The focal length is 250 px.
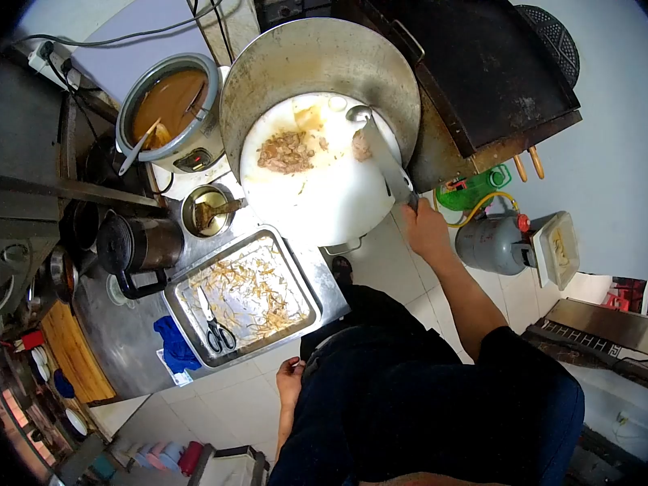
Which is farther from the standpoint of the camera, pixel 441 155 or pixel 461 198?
pixel 461 198

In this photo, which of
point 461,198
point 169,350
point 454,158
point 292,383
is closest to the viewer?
point 454,158

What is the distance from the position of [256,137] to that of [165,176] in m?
0.305

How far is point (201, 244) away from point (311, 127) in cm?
43.6

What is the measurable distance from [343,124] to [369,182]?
0.564 feet

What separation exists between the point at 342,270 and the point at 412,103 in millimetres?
1129

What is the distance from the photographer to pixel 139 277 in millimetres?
652

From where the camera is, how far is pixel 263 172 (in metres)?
0.606

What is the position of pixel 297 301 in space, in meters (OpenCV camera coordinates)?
(-0.071, 0.157, 0.656)

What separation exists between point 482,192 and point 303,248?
1063mm

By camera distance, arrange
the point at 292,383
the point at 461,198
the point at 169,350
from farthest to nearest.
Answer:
the point at 461,198
the point at 169,350
the point at 292,383

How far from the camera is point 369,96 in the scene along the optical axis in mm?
573

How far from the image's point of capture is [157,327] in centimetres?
61.1

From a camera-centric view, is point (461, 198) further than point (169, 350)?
Yes

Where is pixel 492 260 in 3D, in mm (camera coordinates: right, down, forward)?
(893, 97, 1100)

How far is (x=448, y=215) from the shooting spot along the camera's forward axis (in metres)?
1.513

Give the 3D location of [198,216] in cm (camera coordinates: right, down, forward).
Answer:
(-34.8, -7.2, 62.7)

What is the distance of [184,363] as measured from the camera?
63.0 cm

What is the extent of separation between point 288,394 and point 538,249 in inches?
44.99

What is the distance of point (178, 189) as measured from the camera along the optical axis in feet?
2.029

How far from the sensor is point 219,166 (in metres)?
0.627

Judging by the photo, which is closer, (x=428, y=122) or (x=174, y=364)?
(x=428, y=122)

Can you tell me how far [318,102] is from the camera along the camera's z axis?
1.998 ft
